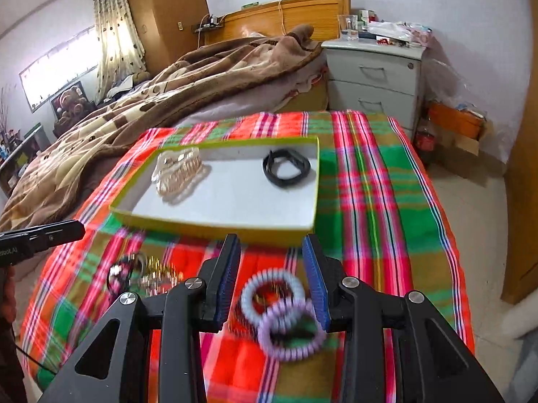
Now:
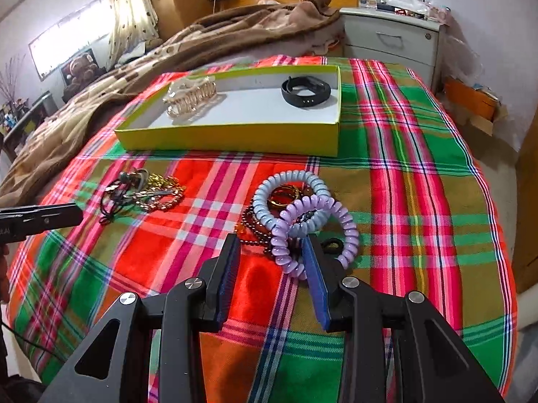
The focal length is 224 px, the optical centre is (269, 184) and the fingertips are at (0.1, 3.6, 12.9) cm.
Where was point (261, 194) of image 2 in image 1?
[247, 293]
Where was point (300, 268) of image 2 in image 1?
[281, 352]
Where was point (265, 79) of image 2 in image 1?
[247, 151]
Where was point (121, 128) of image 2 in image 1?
[114, 205]
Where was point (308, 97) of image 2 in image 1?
[287, 180]
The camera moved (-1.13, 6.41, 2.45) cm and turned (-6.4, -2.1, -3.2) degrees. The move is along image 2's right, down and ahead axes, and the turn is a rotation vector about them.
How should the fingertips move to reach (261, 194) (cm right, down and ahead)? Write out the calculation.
Match in image 1: (247, 293)
Lens distortion: too large to triangulate
Estimated depth ≈ 15.0 cm
Right of the camera = (x - centre x) * depth / focal length = (261 - 269) * 15.0 / 224 = -0.5 cm
Down from the camera = (y - centre y) * depth / focal length = (194 - 184) * 15.0 / 224 = 0.7 cm
Offset = (right, down, depth) - fingertips = (-0.5, 0.7, 15.0) - (0.1, 3.6, 12.9) = (-0.6, -2.9, 2.1) cm
Between the fingers? no
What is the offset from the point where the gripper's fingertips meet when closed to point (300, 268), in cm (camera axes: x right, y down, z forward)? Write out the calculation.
Match in image 1: (281, 352)
Lens distortion: too large to triangulate
Estimated depth ≈ 12.0 cm
Right of the camera ≈ 1.7 cm
Down from the camera ≈ 4.7 cm
Offset = (right, down, depth) - fingertips = (1.7, 4.7, 12.0) - (0.1, 3.6, 12.9) = (1.6, 1.1, -0.9) cm
Between the fingers? yes
